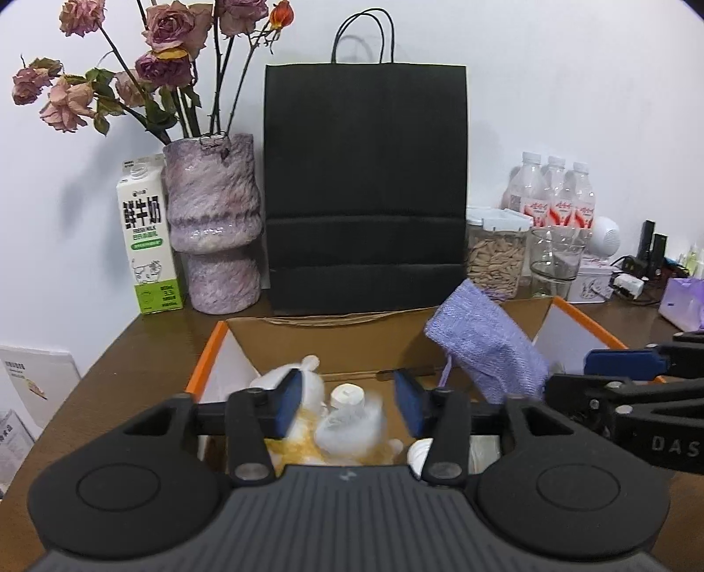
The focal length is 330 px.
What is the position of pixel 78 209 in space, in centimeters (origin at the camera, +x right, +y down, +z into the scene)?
(-52.2, -16.5, 45.9)

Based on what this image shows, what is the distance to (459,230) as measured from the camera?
40.6cm

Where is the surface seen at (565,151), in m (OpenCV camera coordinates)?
(0.401, -0.266, 0.473)

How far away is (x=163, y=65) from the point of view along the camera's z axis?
0.753 ft

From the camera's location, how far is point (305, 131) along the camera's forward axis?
357 mm

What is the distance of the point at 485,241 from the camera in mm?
421

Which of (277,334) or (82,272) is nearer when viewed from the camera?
(277,334)

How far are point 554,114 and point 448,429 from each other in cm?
62.2

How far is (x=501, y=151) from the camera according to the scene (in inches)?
18.72

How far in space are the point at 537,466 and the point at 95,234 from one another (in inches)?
27.33

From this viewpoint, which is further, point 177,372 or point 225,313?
point 225,313

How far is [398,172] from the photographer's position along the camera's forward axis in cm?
38.0

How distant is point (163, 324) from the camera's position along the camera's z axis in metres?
0.41

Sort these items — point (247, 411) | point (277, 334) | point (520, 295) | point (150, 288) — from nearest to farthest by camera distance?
point (247, 411)
point (277, 334)
point (150, 288)
point (520, 295)

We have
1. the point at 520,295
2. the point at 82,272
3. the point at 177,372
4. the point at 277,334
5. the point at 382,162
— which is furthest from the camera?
the point at 82,272

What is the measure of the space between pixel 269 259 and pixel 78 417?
0.983ft

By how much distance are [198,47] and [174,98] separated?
7.7 cm

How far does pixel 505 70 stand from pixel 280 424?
601 millimetres

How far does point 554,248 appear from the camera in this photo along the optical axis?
438 mm

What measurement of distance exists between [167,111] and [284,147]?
0.17m

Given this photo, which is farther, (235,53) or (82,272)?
(82,272)

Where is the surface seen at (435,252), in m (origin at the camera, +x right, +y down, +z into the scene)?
(0.112, -0.055, 0.418)

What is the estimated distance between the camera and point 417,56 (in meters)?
0.41
